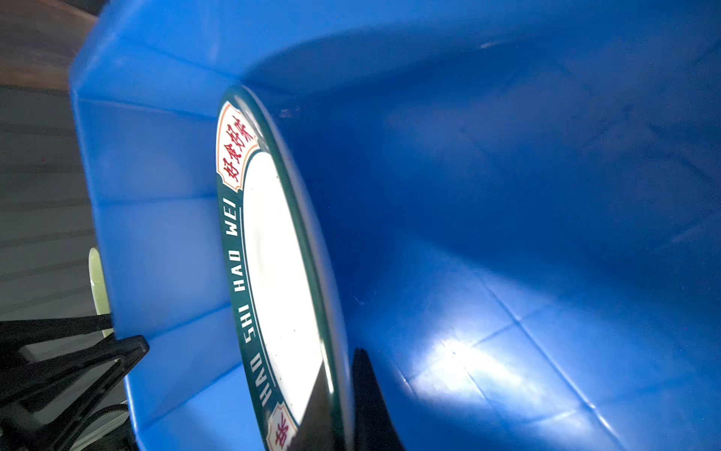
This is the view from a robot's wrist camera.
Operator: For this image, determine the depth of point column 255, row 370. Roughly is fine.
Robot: Roughly 20 cm.
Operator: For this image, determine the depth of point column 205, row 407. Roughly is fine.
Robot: Roughly 20 cm.
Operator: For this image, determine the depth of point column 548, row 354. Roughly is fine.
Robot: Roughly 10 cm.
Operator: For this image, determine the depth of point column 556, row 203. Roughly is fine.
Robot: Roughly 10 cm.
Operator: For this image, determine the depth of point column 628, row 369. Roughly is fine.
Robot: Roughly 9 cm.
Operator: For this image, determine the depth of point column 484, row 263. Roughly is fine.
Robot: Roughly 11 cm.
